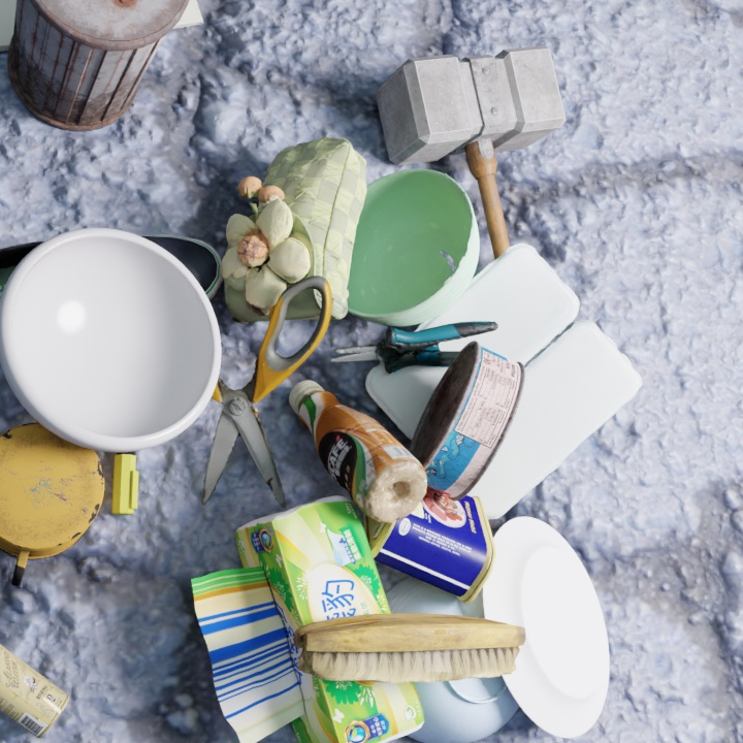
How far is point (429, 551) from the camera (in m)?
0.79
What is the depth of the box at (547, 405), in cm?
88.1
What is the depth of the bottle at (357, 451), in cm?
79.5
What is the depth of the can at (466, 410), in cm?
80.0
